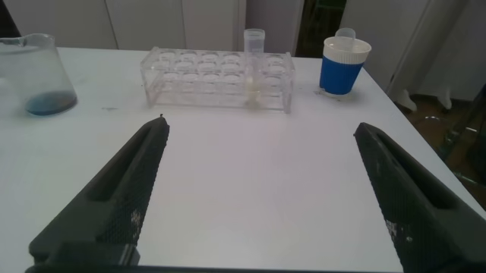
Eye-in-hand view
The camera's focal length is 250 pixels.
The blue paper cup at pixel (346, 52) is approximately 6.3 cm in width.
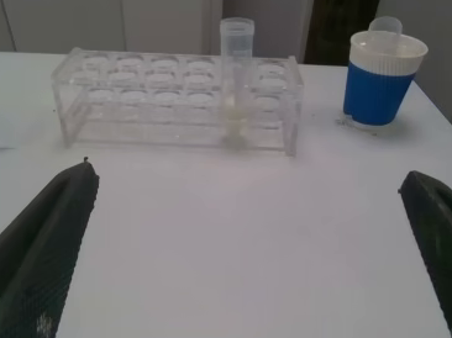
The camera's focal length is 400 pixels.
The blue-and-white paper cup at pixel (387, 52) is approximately 6.5 cm in width.
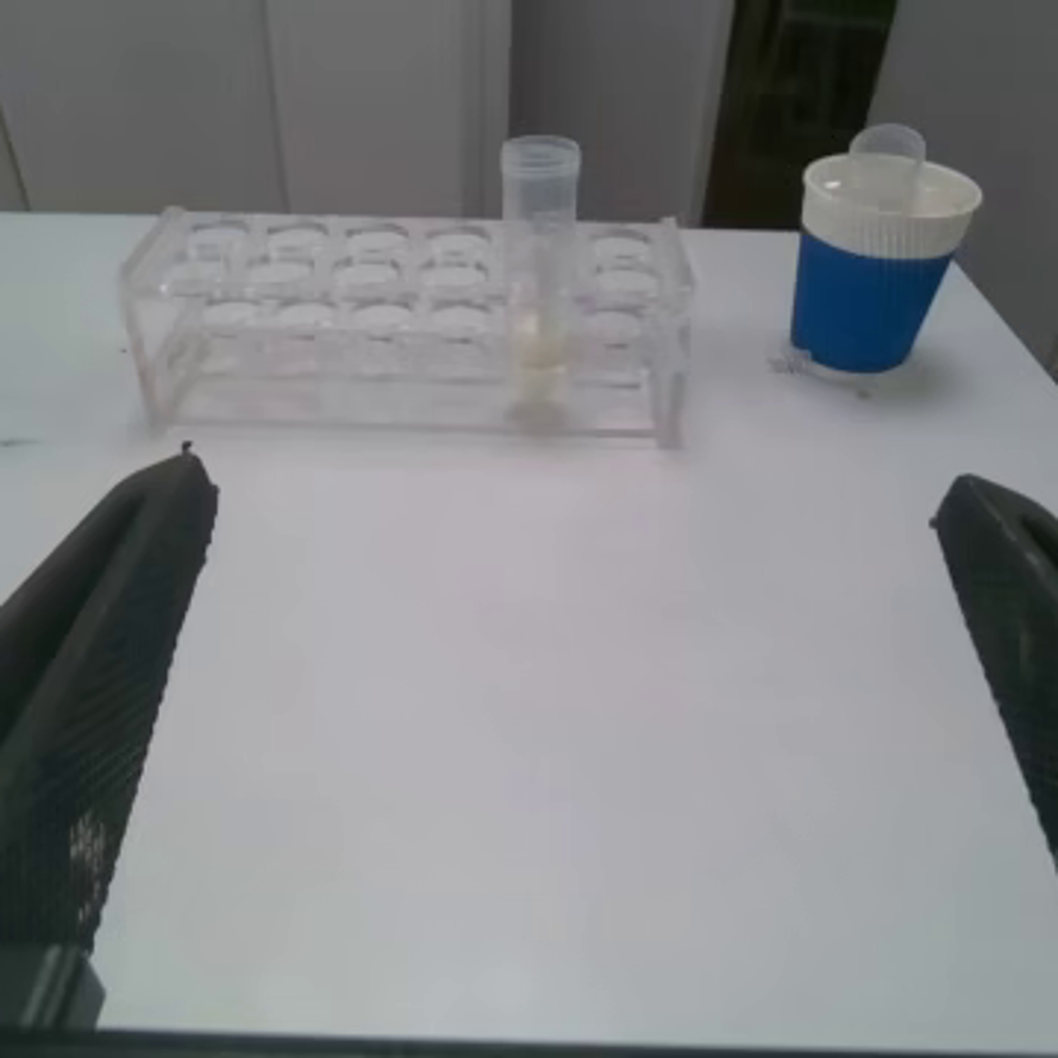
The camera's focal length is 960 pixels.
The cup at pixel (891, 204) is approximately 6.7 cm in width.
